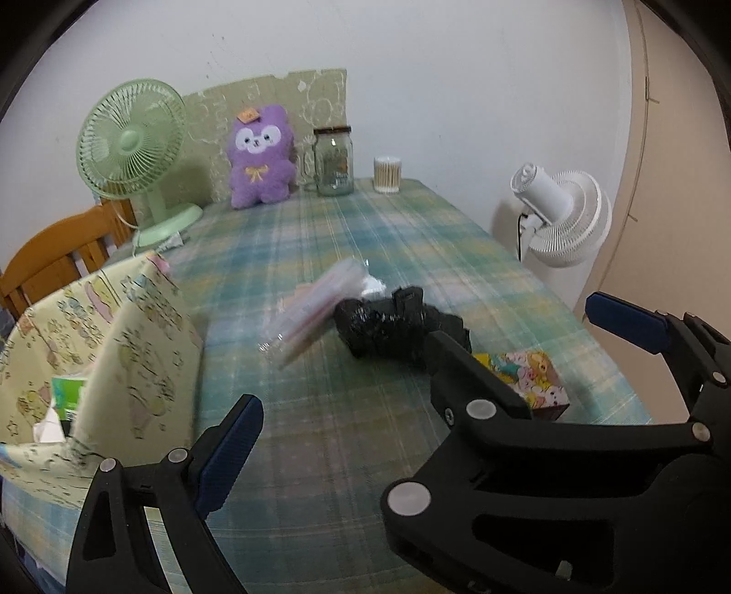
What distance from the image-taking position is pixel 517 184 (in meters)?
0.555

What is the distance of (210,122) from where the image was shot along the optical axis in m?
0.429

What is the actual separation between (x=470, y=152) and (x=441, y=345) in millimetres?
724

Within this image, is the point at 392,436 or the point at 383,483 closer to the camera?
the point at 383,483

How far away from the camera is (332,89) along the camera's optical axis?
454 mm

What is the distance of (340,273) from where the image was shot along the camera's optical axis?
21.8 centimetres

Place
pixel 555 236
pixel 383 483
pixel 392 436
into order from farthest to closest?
pixel 555 236 > pixel 392 436 > pixel 383 483

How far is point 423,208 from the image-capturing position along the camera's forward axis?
46.2 cm

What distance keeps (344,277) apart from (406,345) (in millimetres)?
70

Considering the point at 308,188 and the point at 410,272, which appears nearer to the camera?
the point at 410,272

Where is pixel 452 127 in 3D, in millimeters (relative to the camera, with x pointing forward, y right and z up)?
(557, 210, 476)

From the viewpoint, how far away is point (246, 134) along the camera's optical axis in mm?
426

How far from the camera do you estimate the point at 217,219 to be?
0.458 m

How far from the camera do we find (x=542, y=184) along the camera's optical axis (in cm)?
50.1

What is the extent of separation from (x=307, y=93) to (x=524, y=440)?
668 mm

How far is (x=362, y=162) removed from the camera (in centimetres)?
58.4

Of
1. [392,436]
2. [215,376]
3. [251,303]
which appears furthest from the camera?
[251,303]

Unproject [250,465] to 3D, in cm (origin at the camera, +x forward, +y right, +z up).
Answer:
(14.6, -7.3, -9.0)

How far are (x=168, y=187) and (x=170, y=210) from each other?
93 mm

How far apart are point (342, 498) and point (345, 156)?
53.0cm

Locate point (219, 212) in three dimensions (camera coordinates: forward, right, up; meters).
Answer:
(0.492, -0.307, 0.221)

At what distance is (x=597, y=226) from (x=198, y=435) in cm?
77.1

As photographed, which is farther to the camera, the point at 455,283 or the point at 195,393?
the point at 455,283
